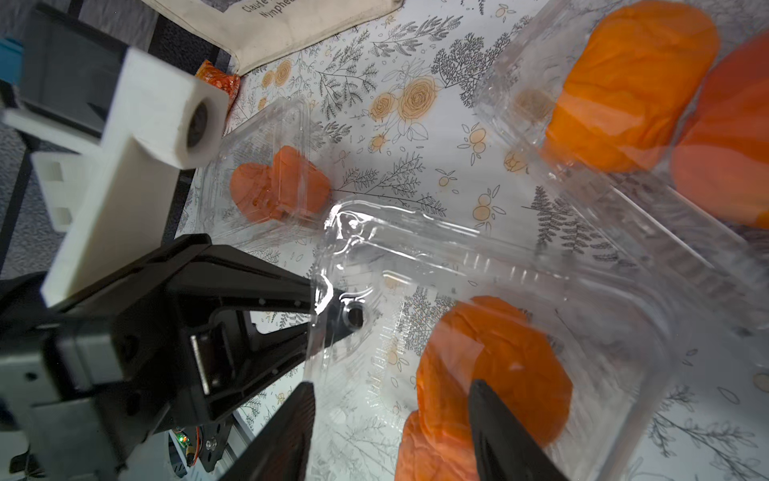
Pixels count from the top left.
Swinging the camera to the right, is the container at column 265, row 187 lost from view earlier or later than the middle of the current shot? earlier
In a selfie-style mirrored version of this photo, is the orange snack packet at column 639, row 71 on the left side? yes
